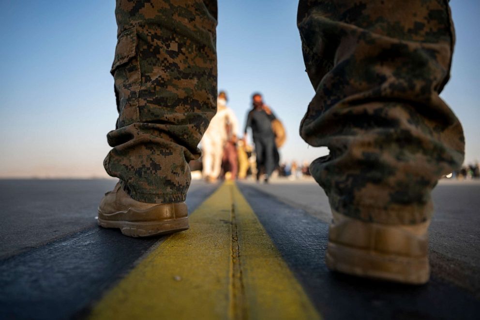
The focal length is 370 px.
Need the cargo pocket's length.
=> 19.0 cm
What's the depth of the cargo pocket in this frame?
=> 74.6 cm
